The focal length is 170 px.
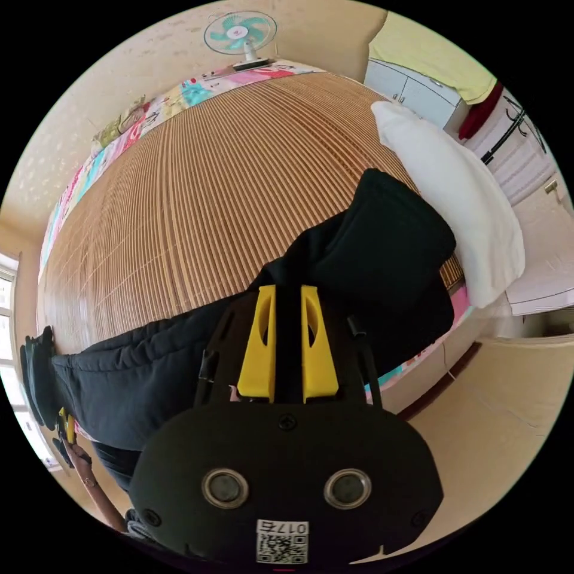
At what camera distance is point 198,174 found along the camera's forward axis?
214mm

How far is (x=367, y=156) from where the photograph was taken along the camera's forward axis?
198mm

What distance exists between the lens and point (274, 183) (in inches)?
7.83

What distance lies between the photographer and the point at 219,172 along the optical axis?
213 mm

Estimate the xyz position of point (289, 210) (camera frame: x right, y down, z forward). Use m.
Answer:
(0.004, -0.099, 0.190)

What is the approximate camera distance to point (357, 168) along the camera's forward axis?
0.195 m

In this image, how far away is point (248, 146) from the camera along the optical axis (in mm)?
215

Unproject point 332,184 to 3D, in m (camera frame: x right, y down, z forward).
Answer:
(0.062, -0.144, 0.193)

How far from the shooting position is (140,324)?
182 millimetres

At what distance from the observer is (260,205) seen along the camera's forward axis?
195 mm

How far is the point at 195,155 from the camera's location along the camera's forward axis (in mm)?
226
